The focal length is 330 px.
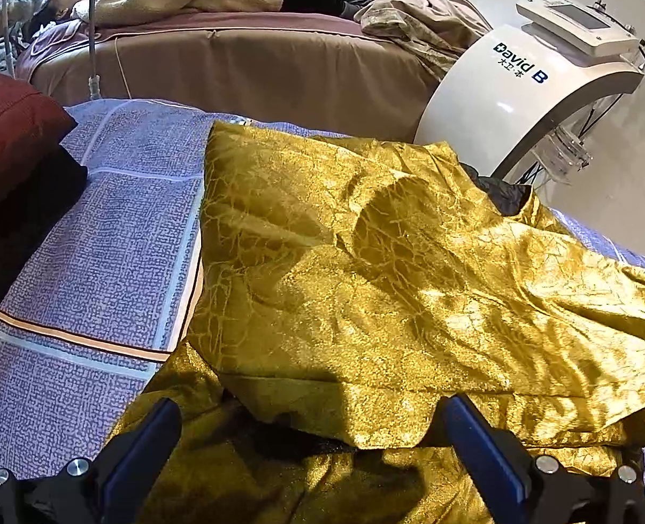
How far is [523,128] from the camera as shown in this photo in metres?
0.688

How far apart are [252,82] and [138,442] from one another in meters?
1.009

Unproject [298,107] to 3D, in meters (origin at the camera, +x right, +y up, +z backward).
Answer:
(-0.075, 0.515, -1.003)

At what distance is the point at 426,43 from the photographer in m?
0.942

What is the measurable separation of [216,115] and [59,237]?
22.2 centimetres

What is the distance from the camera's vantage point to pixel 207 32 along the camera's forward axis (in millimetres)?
701

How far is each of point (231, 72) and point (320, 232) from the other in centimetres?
89.2

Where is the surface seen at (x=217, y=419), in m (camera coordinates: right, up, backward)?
(-0.050, -0.074, -0.136)

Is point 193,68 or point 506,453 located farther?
point 193,68

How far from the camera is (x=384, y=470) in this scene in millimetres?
147

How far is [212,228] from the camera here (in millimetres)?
162

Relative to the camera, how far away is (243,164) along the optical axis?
0.577 ft

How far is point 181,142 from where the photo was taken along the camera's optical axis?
0.287 metres

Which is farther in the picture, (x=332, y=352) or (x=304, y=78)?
(x=304, y=78)

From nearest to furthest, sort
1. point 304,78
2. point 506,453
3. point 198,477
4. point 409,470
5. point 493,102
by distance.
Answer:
point 506,453 → point 198,477 → point 409,470 → point 493,102 → point 304,78

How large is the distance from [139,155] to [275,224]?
20.2cm

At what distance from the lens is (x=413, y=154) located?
11.75 inches

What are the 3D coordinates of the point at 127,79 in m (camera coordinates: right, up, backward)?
(-0.524, 0.527, -0.686)

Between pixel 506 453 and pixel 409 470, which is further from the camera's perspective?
pixel 409 470

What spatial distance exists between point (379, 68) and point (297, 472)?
3.702ft

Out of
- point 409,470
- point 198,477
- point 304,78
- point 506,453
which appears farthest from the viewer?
point 304,78

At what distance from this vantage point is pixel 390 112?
1.098 metres
